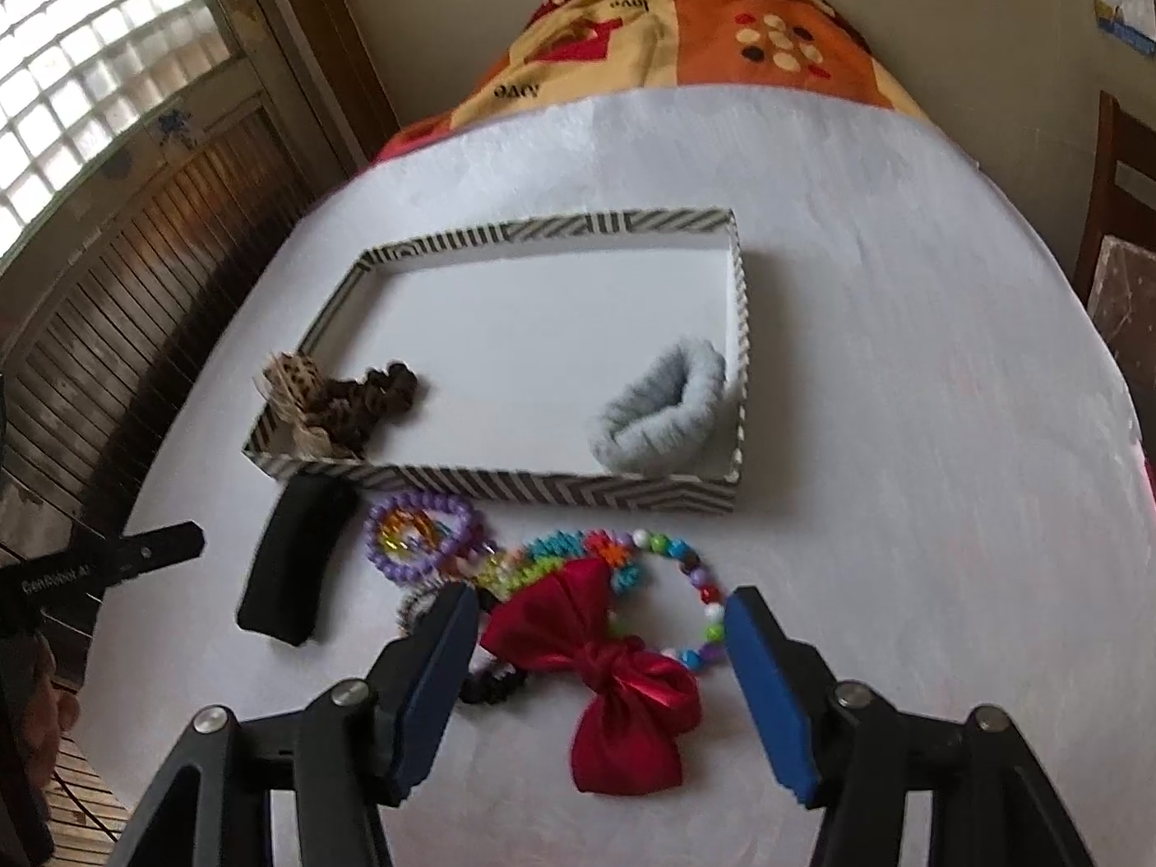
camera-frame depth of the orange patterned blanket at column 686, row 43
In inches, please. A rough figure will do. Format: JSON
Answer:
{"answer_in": 17}
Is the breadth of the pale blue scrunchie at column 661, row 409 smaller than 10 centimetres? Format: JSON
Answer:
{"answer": true}
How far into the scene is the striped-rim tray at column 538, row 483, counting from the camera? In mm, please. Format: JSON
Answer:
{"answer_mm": 243}
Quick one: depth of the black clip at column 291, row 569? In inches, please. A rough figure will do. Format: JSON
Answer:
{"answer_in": 10}
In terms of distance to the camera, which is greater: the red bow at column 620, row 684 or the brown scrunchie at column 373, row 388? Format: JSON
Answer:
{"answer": "brown scrunchie"}
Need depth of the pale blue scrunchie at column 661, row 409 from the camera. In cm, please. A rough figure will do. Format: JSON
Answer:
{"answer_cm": 24}
